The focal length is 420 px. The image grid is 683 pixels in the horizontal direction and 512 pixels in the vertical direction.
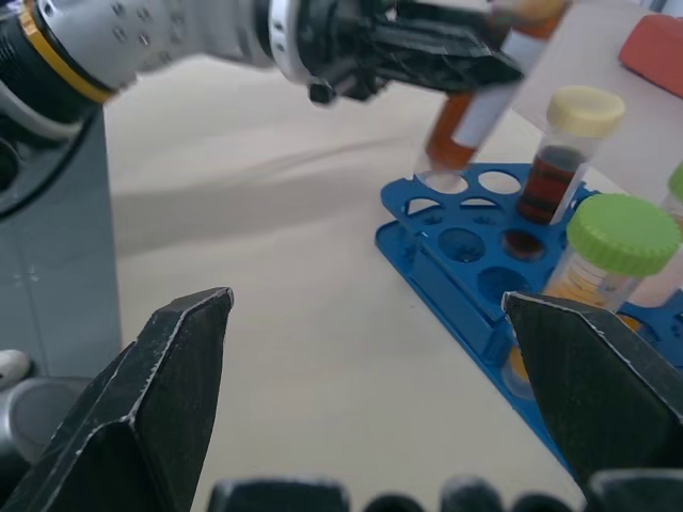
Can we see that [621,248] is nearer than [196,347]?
No

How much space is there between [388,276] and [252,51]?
0.532 ft

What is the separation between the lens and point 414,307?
26.9cm

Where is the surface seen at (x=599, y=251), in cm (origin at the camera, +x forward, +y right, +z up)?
(15.5, 9.7, 0.2)

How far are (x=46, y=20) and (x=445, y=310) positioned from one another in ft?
0.889

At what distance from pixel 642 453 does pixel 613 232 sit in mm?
115

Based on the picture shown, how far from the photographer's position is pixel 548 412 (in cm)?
8.4

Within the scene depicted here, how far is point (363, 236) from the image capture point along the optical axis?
309 mm

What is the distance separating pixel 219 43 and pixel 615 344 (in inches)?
9.68

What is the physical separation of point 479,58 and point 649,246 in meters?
0.106

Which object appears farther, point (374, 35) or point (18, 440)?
point (18, 440)

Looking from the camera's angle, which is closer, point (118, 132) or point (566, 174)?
point (566, 174)

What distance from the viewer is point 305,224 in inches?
12.40

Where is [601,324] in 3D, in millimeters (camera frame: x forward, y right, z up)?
(72, 45, -12)

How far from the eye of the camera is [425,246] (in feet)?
0.822

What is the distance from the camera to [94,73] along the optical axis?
0.791ft

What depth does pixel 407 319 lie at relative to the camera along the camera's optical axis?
263mm

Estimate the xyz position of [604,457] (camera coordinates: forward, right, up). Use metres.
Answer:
(0.068, 0.044, -0.033)

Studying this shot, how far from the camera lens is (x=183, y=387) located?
70mm

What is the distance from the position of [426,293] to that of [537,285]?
0.065m

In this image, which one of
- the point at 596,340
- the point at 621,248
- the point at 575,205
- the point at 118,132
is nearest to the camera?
the point at 596,340

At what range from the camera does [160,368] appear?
0.063 metres

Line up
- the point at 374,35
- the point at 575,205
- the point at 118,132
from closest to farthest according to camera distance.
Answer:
the point at 374,35 → the point at 575,205 → the point at 118,132
